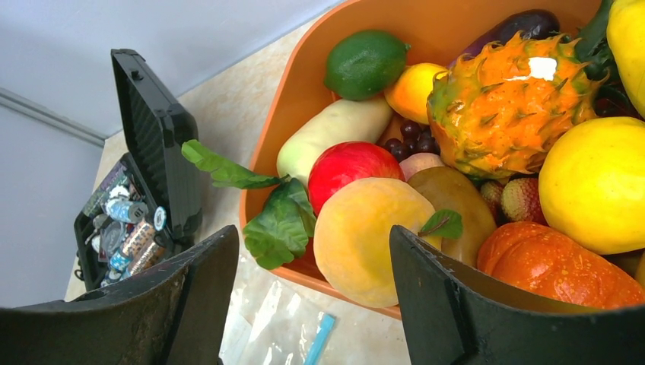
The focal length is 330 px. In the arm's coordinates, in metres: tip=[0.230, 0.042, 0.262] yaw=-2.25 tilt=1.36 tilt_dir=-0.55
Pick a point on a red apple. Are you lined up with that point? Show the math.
Red apple: at (354, 160)
Where the gripper would land if lowered vertically: (347, 247)
Gap right in the picture ≈ -0.013 m, after correcting for the viewing angle (in raw pixels, the point is right of the landing spot)
Gap up in the picture ≈ 0.080 m
Picture right, in the arm's axes = (cos(yaw), sin(yaw)) = (cos(-2.25), sin(-2.25)) = (-0.628, -0.778)
Picture up, in the arm's axes = (-sin(yaw), cos(yaw)) = (0.778, -0.628)
Move = gap right * picture right + gap up * picture up = -0.013 * (-0.628, -0.778) + 0.080 * (0.778, -0.628) = (0.070, -0.040) m
Goal = tip + move = (0.230, 0.042) + (0.070, -0.040) = (0.300, 0.002) m
Distance to move = sqrt(0.070^2 + (-0.040)^2) = 0.081 m
Lined up (within 0.02 m)? 0.081 >= 0.02, so no
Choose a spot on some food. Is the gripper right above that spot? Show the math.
Food: at (532, 258)
Where the gripper would land if lowered vertically: (347, 247)
Gap right in the picture ≈ 0.083 m
Gap up in the picture ≈ -0.009 m
Picture right, in the arm's axes = (cos(yaw), sin(yaw)) = (cos(-2.25), sin(-2.25)) = (-0.628, -0.778)
Picture up, in the arm's axes = (-sin(yaw), cos(yaw)) = (0.778, -0.628)
Move = gap right * picture right + gap up * picture up = 0.083 * (-0.628, -0.778) + (-0.009) * (0.778, -0.628) = (-0.059, -0.059) m
Goal = tip + move = (0.230, 0.042) + (-0.059, -0.059) = (0.171, -0.017) m
Distance to move = sqrt((-0.059)^2 + (-0.059)^2) = 0.083 m
Lined up (within 0.02 m)? 0.083 >= 0.02, so no
